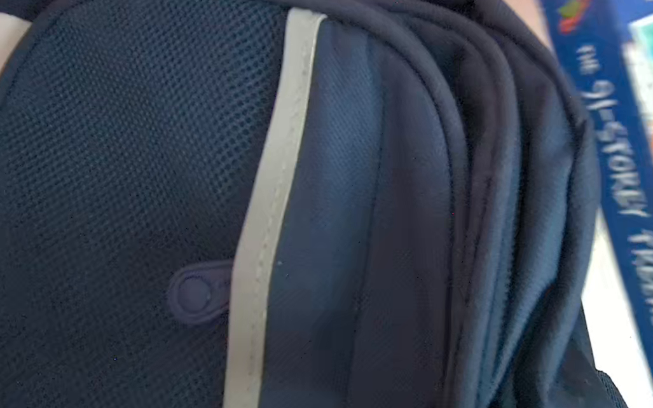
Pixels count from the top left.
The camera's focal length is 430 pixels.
The distance between the lens and the point at 8,188 is 154 mm.
The camera is separated from the point at 68,104 by 152 mm.
Between the point at 608,41 and the point at 57,371, the lens is nearest to the point at 608,41.
The distance from the camera to the point at 6,79 is 162 mm.
The z-distance from the camera to the point at 33,259 is 149 mm.
The Euclidean distance from the point at 57,371 to the point at 129,133 measures 67 mm.
Measured in 3D, the distance from the point at 68,104 to the point at 8,188 is 28 mm.
